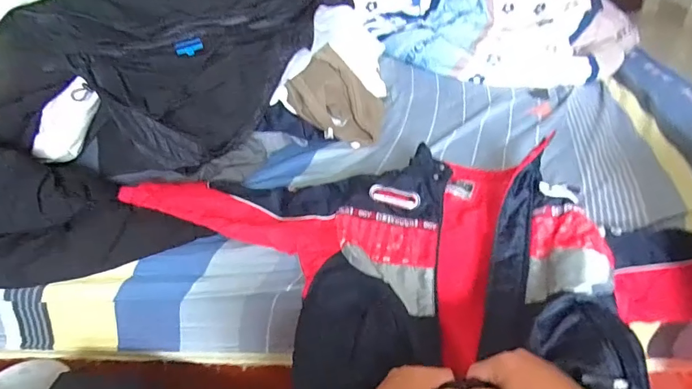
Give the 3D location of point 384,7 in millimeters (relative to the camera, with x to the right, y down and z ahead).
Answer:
(146, -717, 1690)

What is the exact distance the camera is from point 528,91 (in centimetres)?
123.4

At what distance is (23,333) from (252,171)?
0.535 m

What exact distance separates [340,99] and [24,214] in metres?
0.622

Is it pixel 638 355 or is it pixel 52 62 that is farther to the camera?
pixel 52 62

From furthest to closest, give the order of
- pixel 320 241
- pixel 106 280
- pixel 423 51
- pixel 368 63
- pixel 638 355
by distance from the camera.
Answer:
pixel 423 51
pixel 368 63
pixel 106 280
pixel 320 241
pixel 638 355

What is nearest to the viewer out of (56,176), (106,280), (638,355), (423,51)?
(638,355)

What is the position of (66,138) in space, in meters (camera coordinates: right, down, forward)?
(-0.533, -0.106, 0.843)

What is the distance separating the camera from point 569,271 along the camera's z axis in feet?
1.860

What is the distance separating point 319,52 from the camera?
0.969 meters

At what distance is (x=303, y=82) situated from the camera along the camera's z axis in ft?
3.068

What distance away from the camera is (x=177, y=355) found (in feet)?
2.772

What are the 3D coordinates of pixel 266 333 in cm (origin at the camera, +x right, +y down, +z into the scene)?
(-14.4, 25.2, 80.0)

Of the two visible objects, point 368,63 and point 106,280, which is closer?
point 106,280

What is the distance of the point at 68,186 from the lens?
2.497ft

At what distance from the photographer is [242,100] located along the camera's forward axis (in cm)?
84.9

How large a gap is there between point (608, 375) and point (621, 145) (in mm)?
661

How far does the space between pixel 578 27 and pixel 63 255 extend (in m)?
1.485

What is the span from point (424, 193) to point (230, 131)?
38.7cm

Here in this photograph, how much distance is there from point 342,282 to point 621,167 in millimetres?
645

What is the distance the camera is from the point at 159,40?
0.864m

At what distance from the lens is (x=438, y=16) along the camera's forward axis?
1.814 metres

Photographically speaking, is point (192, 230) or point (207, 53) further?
point (207, 53)
